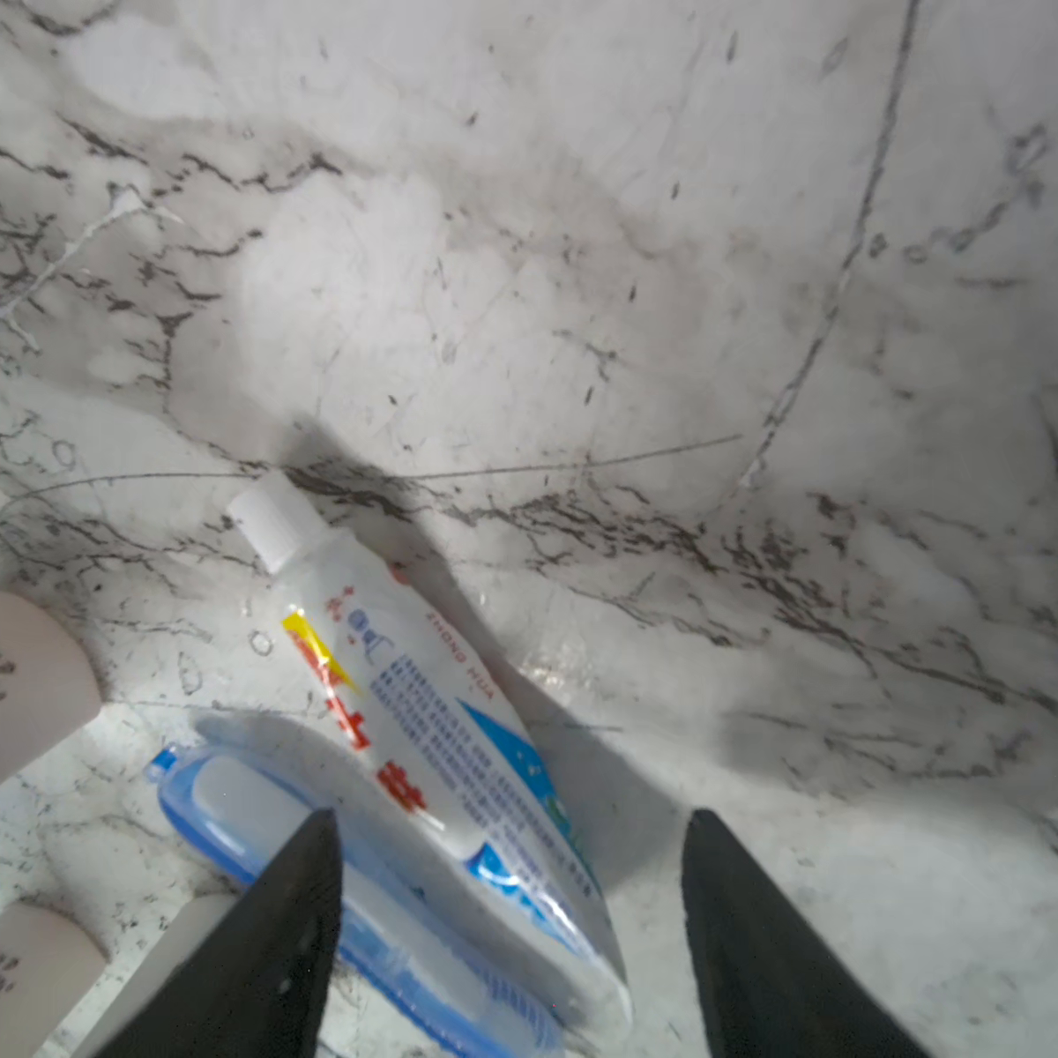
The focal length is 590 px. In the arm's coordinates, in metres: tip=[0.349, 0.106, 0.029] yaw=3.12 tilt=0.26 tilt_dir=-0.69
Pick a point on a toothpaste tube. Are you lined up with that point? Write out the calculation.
Toothpaste tube: pixel (415, 725)
Going straight down, the gripper lands at: (526, 824)
Offset right in the image: about -0.019 m
Offset up in the image: about 0.016 m
Image right, in the arm's axes = (cos(yaw), sin(yaw)) = (cos(3.12), sin(3.12)) = (-1.000, 0.022)
Image up, in the arm's axes = (-sin(yaw), cos(yaw)) = (-0.022, -1.000)
Move = offset right * image right + offset up * image up = -0.019 * (-1.000, 0.022) + 0.016 * (-0.022, -1.000) = (0.019, -0.016) m
Target = tip + move = (0.349, 0.106) + (0.019, -0.016) = (0.368, 0.090) m
Length of the move = sqrt(0.019^2 + (-0.016)^2) = 0.025 m
Lined up (within 0.02 m)? 0.025 >= 0.02, so no
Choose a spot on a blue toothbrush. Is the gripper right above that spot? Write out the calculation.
Blue toothbrush: pixel (239, 804)
Going straight down, the gripper lands at: (526, 824)
Offset right in the image: about -0.064 m
Offset up in the image: about -0.016 m (as if seen from straight overhead; perspective puts the point's pixel above the landing spot)
Image right, in the arm's axes = (cos(yaw), sin(yaw)) = (cos(3.12), sin(3.12)) = (-1.000, 0.022)
Image up, in the arm's axes = (-sin(yaw), cos(yaw)) = (-0.022, -1.000)
Move = offset right * image right + offset up * image up = -0.064 * (-1.000, 0.022) + (-0.016) * (-0.022, -1.000) = (0.064, 0.015) m
Target = tip + move = (0.349, 0.106) + (0.064, 0.015) = (0.413, 0.121) m
Length of the move = sqrt(0.064^2 + 0.015^2) = 0.066 m
Lined up (within 0.02 m)? 0.066 >= 0.02, so no
